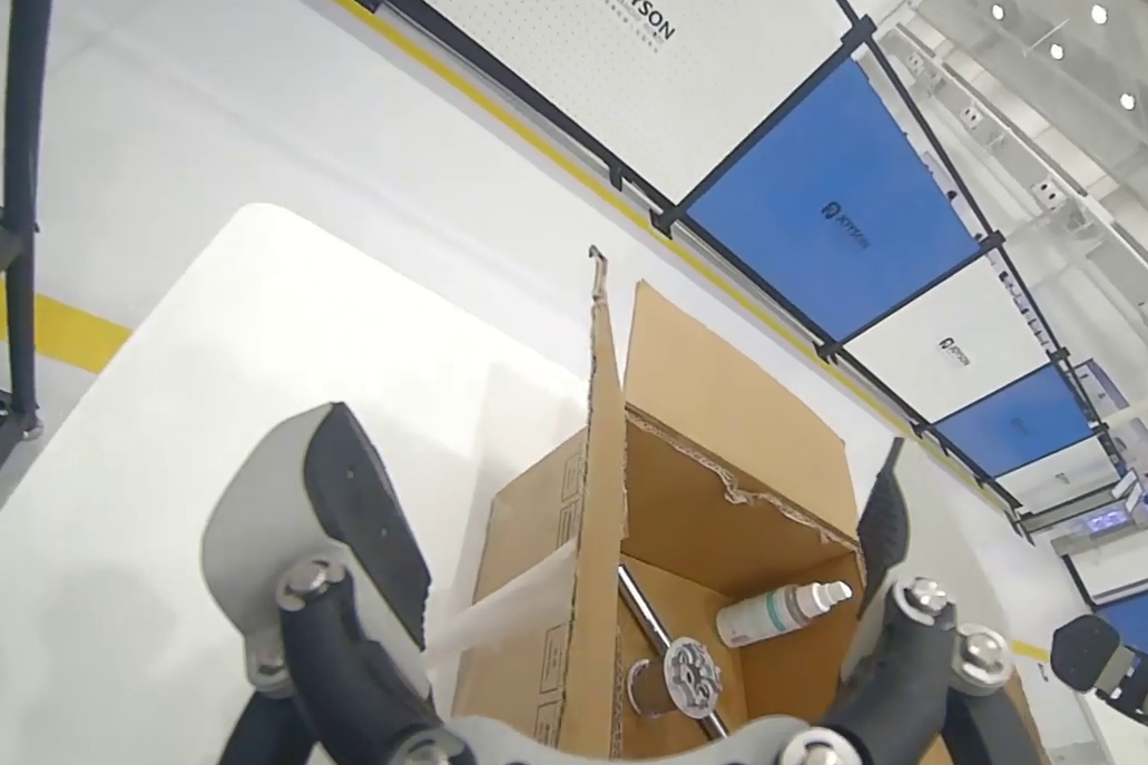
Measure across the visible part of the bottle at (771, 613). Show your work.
Physical size: about 13.7 cm
Opposite edges: (719, 631), (851, 587)
Apparent size = sqrt((851 - 719)^2 + (631 - 587)^2) = 139 px
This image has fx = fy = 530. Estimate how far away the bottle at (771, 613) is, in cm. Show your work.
Distance = focal length * physical size / apparent size = 530 * 13.7 / 139 = 52.2 cm
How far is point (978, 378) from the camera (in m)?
3.578
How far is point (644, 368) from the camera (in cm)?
38.8
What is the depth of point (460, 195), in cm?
167.2
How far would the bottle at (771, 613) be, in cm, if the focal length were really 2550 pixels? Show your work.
Distance = focal length * physical size / apparent size = 2550 * 13.7 / 139 = 251.3 cm
